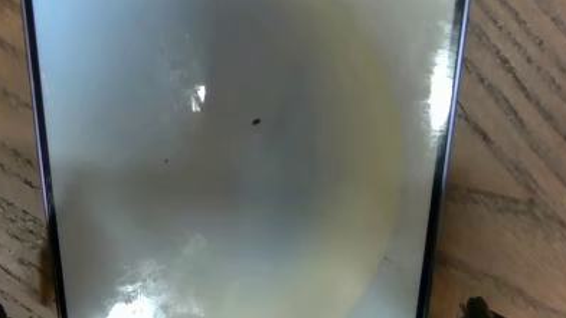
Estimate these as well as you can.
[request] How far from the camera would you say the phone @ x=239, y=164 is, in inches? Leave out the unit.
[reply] 3.5
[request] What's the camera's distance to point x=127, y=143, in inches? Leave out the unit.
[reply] 3.4
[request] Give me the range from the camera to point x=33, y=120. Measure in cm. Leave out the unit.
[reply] 9.1
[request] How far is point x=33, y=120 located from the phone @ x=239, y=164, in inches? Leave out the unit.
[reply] 1.7
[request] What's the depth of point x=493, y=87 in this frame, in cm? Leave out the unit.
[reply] 9.5
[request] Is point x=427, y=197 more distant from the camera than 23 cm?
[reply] no
